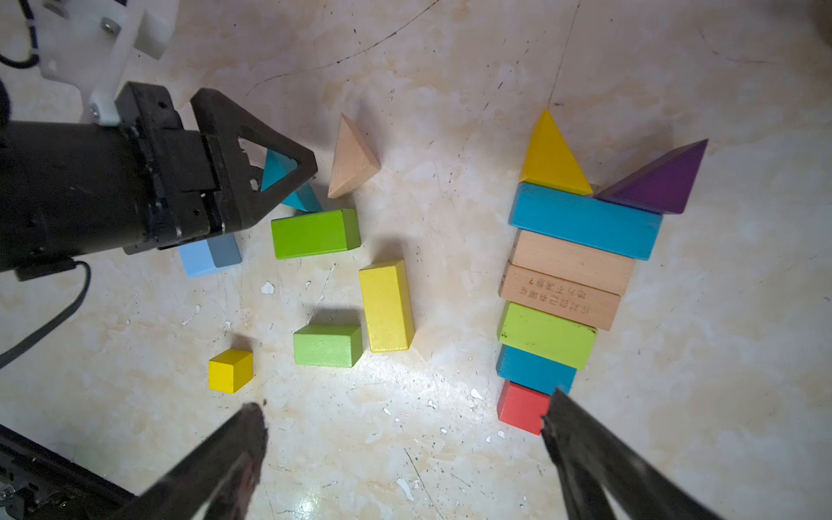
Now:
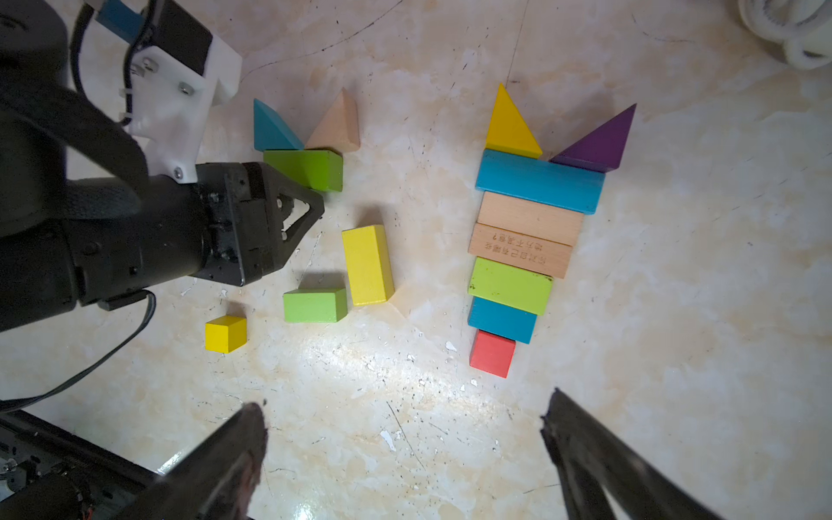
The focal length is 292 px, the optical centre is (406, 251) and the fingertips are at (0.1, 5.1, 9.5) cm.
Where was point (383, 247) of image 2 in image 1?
[405, 287]
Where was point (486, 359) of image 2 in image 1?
[516, 413]
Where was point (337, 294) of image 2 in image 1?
[352, 336]
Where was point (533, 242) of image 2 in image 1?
[576, 289]
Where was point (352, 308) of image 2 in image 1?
[368, 348]
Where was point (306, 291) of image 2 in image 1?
[318, 330]
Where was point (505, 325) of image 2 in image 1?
[539, 378]
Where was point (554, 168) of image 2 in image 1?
[604, 208]
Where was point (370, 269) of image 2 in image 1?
[390, 311]
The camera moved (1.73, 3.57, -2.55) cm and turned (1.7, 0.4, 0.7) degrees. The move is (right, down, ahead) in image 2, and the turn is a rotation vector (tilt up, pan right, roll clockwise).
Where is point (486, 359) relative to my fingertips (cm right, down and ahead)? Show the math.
Same point in image 1: (516, 413)
Lens distortion: small
Corrected for the turn = (516, 413) rotated by (-1.7, -0.4, -0.7) degrees = (518, 423)
Parallax in y = 423 − 359 = 64 px
Pixels from centre = 423 − 251 = 172 px
Depth = (focal length × move down − pixels from centre × move ahead) ÷ parallax = (292 × 3.57 − 172 × (-2.55)) ÷ 64 = (1042.44 − (-438.6)) ÷ 64 = 1481.04 ÷ 64 = 23.1 cm
Right of the camera ≈ 6.4 cm
Down from the camera ≈ 8.0 cm
Offset = (right, down, depth) − fingertips = (6.4, 8.0, 23.1) − (0.1, 5.1, 9.5) = (6.3, 2.9, 13.6) cm
Between the fingers? no
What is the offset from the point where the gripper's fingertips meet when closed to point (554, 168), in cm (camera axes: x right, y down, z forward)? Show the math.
Same point in image 1: (604, 208)
Lens distortion: small, but non-square pixels can throw off triangulation
Estimated depth ≈ 22.1 cm
Right of the camera ≈ 11.2 cm
Down from the camera ≈ -5.8 cm
Offset = (right, down, depth) − fingertips = (11.2, -5.8, 22.1) − (0.1, 5.1, 9.5) = (11.1, -10.9, 12.6) cm
Between the fingers? no
